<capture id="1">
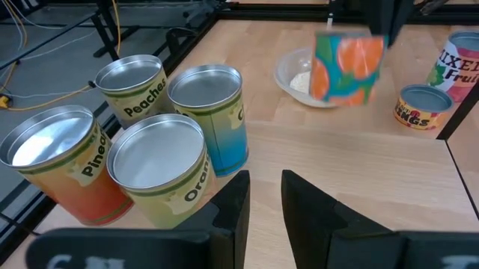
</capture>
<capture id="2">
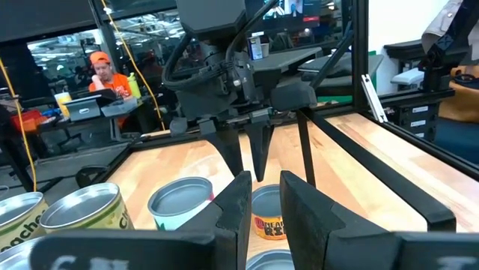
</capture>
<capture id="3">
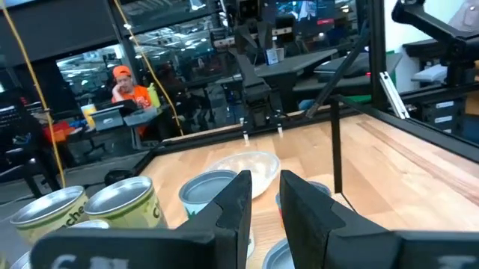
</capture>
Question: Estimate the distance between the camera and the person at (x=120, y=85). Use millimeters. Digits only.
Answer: 2717

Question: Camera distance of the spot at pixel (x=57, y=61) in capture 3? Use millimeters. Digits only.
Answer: 3359

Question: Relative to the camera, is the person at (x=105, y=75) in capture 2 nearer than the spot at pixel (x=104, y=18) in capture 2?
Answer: Yes

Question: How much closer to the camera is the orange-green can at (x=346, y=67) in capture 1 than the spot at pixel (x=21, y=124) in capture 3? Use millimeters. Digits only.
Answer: 1848

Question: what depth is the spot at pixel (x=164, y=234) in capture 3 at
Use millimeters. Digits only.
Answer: 35

